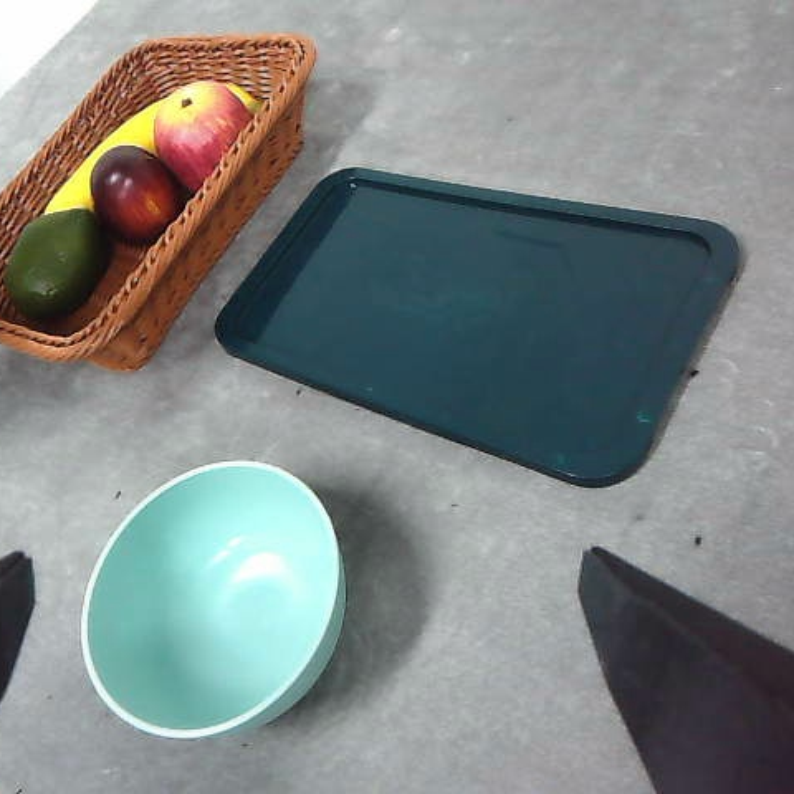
Best lateral move for the gripper to clear the teal bowl located at (214, 602): right.
The photo shows the avocado, relative to the dark green tray located at (526, 330), on the left.
In image terms, the vertical direction the teal bowl located at (214, 602) must move to reach the dark green tray located at (526, 330) is up.
The answer for where the avocado is vertically in the image relative to the teal bowl located at (214, 602) is up.
